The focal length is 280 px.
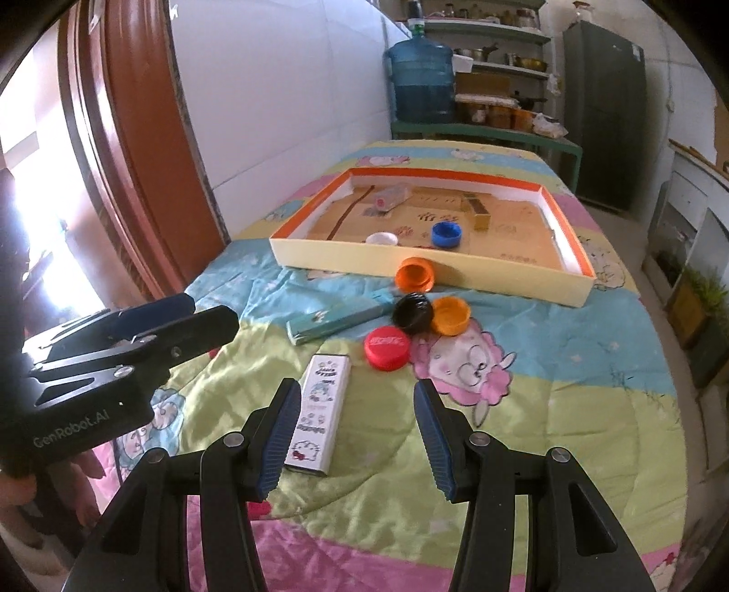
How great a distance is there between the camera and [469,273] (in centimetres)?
21.0

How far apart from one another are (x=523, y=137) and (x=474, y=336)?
42.31 inches

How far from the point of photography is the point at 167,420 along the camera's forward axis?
161 mm

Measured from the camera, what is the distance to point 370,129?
29.57 inches

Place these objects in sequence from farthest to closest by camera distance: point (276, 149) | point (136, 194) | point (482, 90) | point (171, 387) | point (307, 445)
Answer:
point (482, 90) → point (276, 149) → point (136, 194) → point (171, 387) → point (307, 445)

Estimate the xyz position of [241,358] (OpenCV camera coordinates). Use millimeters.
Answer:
(-89, 35, 198)

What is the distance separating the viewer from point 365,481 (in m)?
0.128

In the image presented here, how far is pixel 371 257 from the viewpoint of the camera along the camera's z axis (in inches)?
9.11

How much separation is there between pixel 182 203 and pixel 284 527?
0.328m

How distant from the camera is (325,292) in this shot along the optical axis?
23.9 centimetres

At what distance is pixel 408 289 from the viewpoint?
225 mm

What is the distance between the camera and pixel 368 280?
24.0 centimetres

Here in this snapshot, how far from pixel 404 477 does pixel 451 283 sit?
15.5 centimetres

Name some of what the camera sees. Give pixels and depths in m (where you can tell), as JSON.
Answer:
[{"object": "gold box", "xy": [477, 212], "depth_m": 0.271}, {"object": "white cartoon box", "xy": [319, 410], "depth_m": 0.152}, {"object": "white cap", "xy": [382, 238]}, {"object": "black cap", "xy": [413, 313], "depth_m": 0.191}, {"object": "shallow cardboard tray", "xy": [342, 262], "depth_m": 0.247}, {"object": "small pink-labelled box", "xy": [390, 197], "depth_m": 0.313}]

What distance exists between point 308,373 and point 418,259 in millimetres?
119

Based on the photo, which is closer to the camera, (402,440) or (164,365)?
(164,365)

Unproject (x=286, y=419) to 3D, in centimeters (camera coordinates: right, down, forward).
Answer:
(-2.7, 4.0, 9.7)

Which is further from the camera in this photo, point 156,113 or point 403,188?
point 403,188
